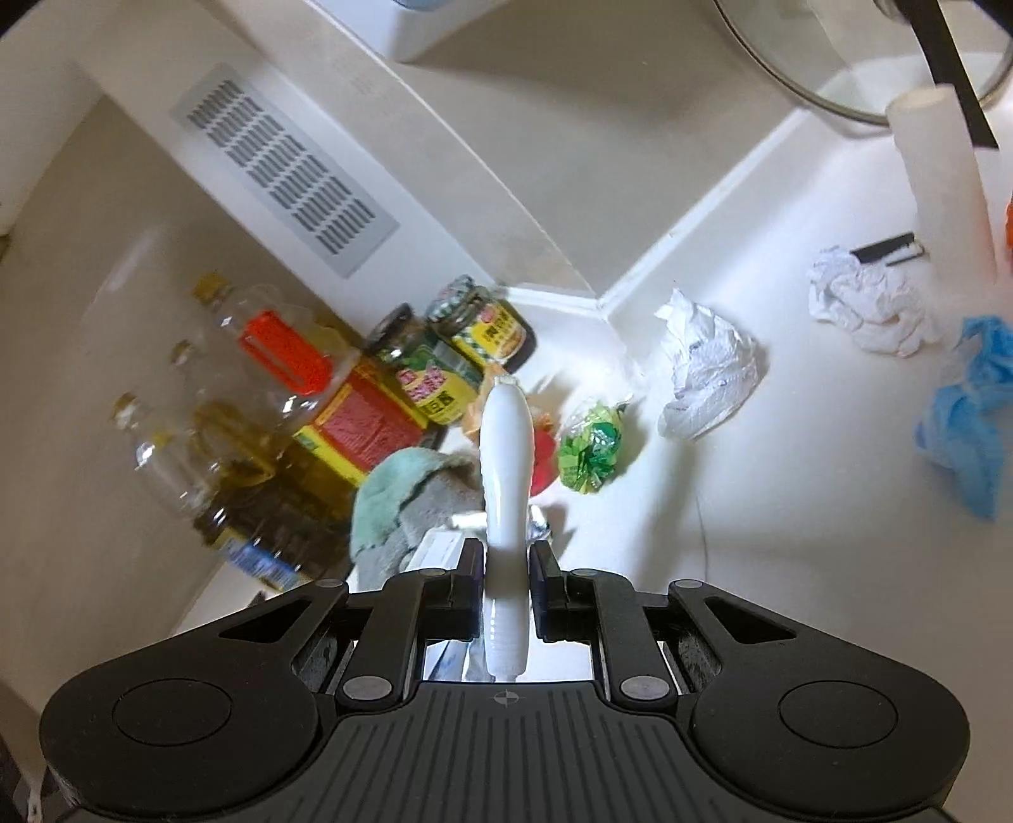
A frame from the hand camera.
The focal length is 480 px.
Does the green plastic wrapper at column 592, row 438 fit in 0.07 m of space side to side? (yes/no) yes
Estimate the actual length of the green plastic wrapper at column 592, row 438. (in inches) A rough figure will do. It's about 2 in long.
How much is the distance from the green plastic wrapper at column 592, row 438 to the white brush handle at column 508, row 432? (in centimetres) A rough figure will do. It's about 14 cm.
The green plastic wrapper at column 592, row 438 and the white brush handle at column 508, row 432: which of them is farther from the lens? I think the green plastic wrapper.
